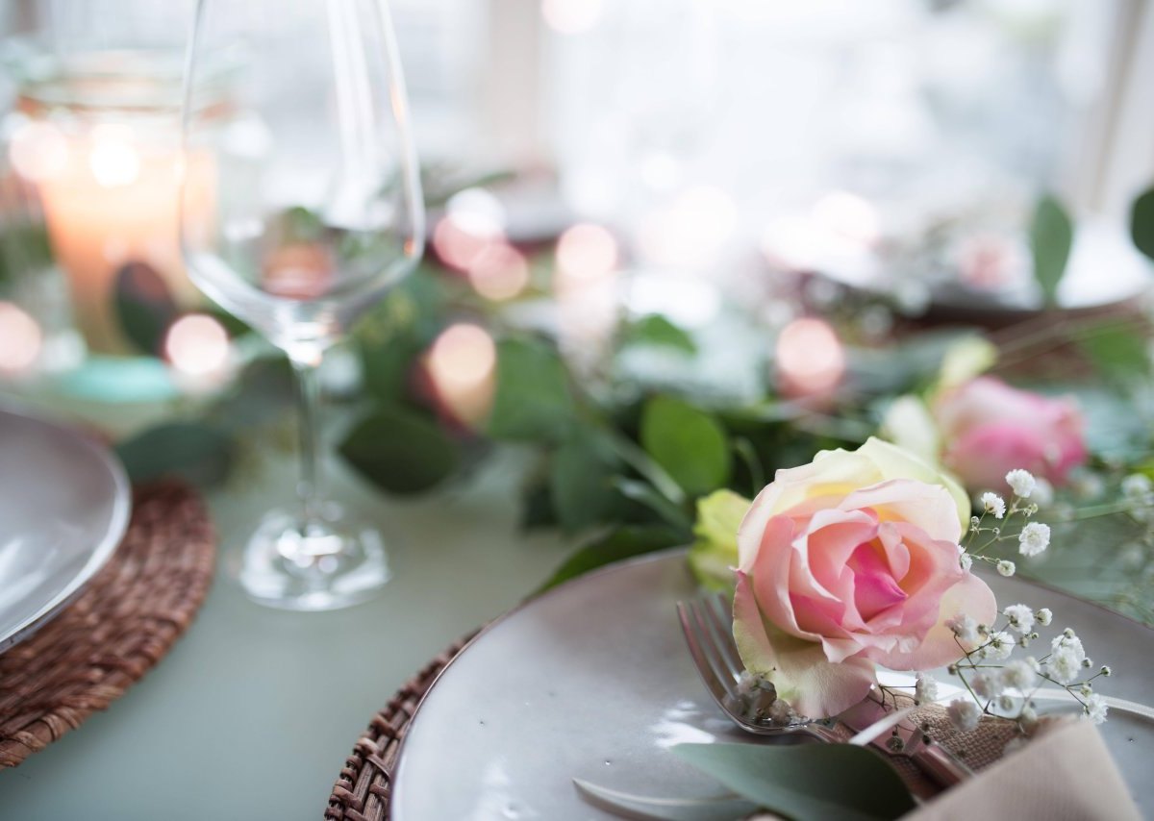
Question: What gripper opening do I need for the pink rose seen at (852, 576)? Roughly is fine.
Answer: roughly 8 cm

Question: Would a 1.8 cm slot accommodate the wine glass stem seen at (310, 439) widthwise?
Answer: Yes

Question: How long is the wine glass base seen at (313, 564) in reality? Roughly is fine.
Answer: About 6 cm.

